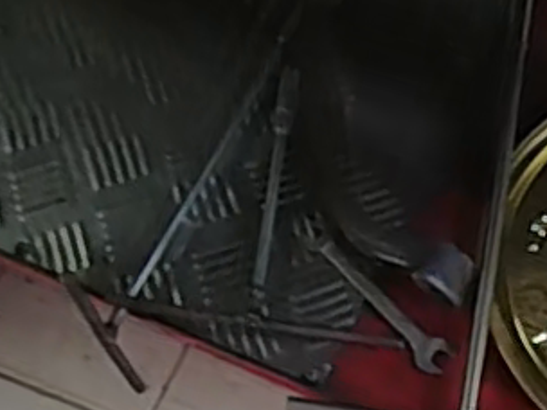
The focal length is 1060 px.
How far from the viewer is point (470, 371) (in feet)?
1.93

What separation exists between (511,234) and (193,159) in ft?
0.69

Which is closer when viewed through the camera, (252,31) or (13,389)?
(252,31)

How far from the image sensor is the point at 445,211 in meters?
0.65

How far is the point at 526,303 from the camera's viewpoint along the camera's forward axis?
0.62m

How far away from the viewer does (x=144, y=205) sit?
27.05 inches

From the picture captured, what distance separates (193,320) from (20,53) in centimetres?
24.8

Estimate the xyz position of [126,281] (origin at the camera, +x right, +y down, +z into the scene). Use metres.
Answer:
(-0.088, 0.046, 0.655)

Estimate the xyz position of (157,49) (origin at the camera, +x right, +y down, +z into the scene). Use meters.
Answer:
(-0.079, -0.107, 0.747)

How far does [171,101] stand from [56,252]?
12.6 cm

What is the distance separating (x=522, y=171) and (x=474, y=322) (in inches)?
4.44

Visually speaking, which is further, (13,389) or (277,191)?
(13,389)

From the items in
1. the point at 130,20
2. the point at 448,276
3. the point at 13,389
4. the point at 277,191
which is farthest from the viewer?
the point at 13,389

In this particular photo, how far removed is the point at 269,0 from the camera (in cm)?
71.7

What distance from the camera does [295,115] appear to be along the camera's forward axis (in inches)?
27.51

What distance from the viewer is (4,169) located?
2.341ft

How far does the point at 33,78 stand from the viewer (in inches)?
29.43

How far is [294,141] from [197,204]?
0.243 ft

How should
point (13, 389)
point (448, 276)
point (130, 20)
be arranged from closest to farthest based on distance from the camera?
point (448, 276), point (130, 20), point (13, 389)

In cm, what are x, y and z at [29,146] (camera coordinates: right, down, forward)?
(-15.9, -3.8, 72.0)

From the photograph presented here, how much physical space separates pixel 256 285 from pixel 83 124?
0.17 meters

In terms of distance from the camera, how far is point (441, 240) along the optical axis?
2.094 feet
